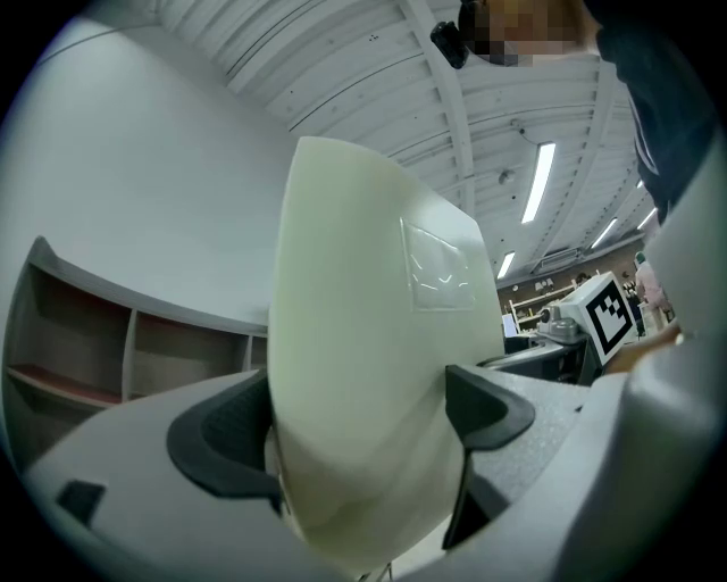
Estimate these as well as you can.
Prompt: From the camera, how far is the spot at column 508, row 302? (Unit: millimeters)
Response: Looks like 3997 millimeters.

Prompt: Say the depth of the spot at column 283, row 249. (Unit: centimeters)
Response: 9.1 centimeters from the camera.

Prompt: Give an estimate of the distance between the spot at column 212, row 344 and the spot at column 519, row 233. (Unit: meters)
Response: roughly 4.390 meters

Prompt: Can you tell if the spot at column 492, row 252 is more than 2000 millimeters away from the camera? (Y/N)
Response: Y

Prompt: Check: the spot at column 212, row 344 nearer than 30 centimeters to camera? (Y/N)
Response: N

